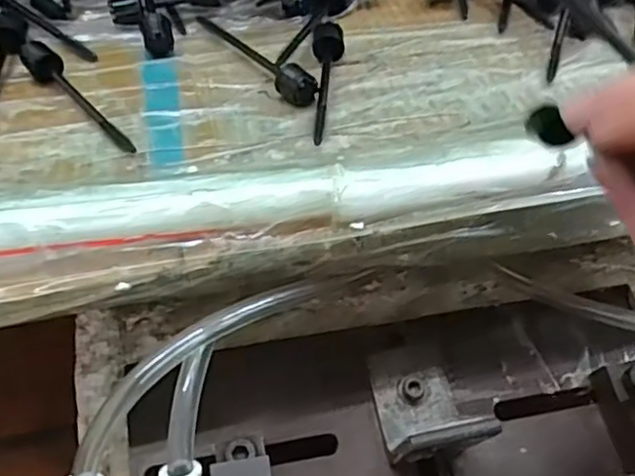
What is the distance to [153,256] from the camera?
0.228 metres

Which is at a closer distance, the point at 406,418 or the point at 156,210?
the point at 156,210

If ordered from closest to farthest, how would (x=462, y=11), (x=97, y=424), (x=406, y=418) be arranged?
(x=97, y=424), (x=406, y=418), (x=462, y=11)

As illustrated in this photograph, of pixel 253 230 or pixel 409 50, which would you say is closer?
pixel 253 230

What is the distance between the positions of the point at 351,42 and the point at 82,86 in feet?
0.440

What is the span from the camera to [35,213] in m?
0.222

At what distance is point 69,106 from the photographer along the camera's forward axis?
295mm

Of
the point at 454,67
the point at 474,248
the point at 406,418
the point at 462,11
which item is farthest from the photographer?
the point at 462,11

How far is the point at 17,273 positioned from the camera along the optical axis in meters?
0.219

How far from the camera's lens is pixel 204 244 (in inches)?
9.05

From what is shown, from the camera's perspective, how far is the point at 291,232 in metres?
0.235

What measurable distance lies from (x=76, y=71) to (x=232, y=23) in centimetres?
8.4

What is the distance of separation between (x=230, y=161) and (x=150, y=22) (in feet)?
0.337

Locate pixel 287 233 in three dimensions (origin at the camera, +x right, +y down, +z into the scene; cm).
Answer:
(-1.1, -0.2, 23.4)

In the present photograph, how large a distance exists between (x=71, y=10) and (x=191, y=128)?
121mm

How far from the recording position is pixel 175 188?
23.1 centimetres

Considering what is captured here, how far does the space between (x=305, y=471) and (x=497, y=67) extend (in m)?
0.210

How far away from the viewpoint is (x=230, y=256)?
9.07 inches

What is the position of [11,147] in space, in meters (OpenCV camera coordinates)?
(-0.128, -0.038, 0.273)

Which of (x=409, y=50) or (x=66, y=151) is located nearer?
(x=66, y=151)

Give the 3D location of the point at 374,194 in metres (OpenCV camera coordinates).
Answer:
(0.020, -0.016, 0.235)

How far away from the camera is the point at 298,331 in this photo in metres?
0.320

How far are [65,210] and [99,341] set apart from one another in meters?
0.104
